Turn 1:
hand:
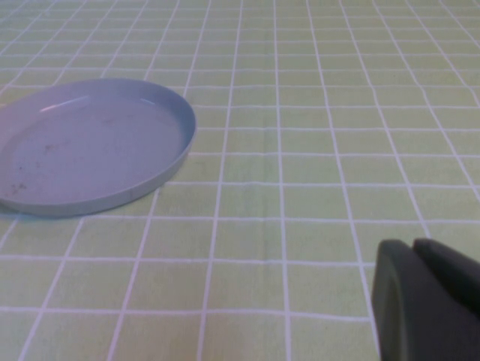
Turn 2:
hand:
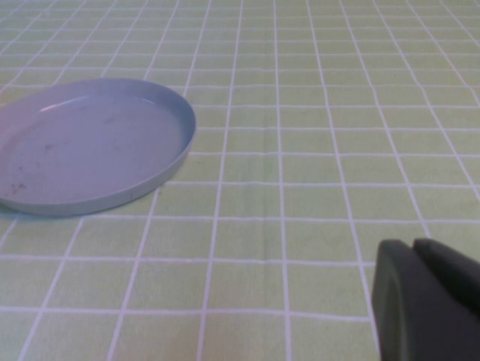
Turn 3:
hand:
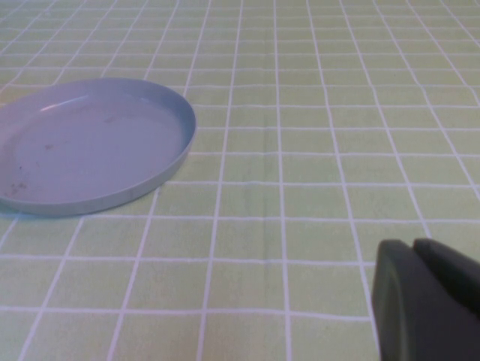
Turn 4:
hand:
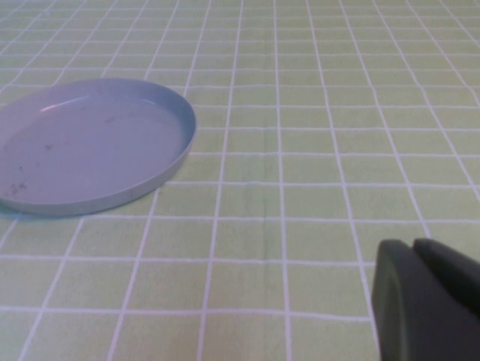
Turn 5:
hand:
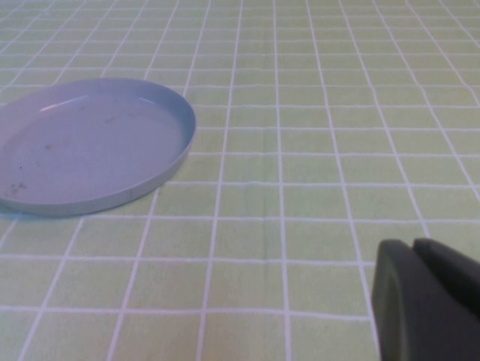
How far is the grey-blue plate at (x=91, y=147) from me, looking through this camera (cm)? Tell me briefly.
About 41.4 centimeters.
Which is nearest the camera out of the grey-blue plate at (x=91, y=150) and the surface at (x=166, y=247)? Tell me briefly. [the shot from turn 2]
That would be the surface at (x=166, y=247).
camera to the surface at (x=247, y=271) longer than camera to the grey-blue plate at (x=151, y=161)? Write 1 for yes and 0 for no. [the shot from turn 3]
0
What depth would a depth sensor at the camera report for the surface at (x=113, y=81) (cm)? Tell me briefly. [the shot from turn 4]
Approximately 48.0 centimeters.
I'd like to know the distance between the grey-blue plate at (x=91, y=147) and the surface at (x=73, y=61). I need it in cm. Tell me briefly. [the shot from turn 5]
About 20.4 centimeters, straight-line.
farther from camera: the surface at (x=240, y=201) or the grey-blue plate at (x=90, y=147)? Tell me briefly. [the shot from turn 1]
The grey-blue plate at (x=90, y=147) lies farther out.
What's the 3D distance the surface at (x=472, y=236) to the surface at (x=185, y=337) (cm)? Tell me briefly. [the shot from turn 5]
About 21.1 centimeters, straight-line.
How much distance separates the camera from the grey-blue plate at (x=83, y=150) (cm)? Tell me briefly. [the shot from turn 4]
It's 41.0 centimeters away.
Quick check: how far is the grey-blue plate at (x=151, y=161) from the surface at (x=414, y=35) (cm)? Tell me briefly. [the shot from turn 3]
The distance is about 40.7 centimeters.
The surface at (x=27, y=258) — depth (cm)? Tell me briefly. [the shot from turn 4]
Maybe 31.6 centimeters.
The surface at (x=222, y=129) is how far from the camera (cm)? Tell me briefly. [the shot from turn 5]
Roughly 43.8 centimeters.
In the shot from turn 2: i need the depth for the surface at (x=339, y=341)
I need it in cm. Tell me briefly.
26.2 centimeters, roughly.
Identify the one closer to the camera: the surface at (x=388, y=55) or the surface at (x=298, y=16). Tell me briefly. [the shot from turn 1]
The surface at (x=388, y=55) sits closer.
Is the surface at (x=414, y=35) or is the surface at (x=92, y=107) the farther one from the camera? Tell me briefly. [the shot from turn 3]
I think the surface at (x=414, y=35).
